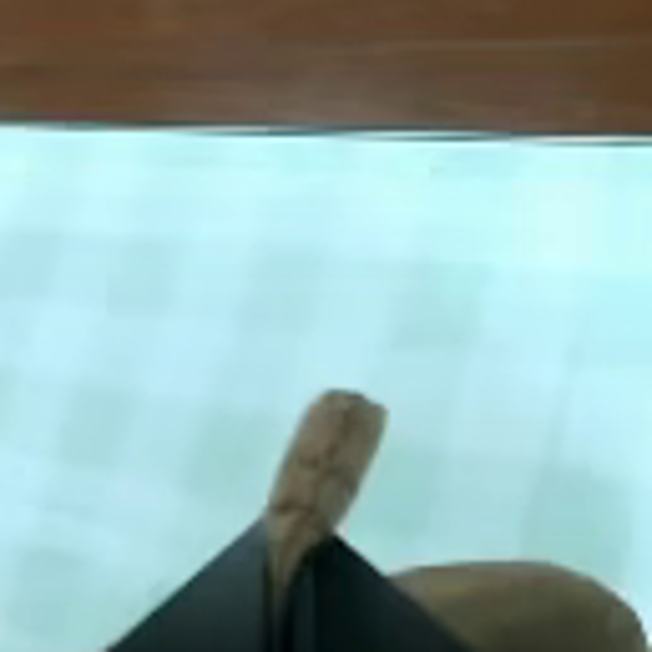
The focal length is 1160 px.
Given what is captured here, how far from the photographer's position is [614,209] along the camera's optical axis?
46.7 cm

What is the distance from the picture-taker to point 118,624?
499mm

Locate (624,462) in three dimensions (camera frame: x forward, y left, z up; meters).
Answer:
(0.431, -0.109, -0.050)

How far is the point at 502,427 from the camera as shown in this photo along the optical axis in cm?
45.4

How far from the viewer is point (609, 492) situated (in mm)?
429

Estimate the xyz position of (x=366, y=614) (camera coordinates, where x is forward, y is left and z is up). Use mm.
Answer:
(153, -5, -38)

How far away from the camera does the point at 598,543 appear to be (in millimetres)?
424

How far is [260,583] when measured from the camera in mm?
164

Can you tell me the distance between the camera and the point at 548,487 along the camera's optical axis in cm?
43.9

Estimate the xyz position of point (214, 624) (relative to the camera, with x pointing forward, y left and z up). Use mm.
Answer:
(147, 14, -38)

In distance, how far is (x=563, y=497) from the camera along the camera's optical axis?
0.435 metres

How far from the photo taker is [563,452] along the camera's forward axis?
44.1 cm
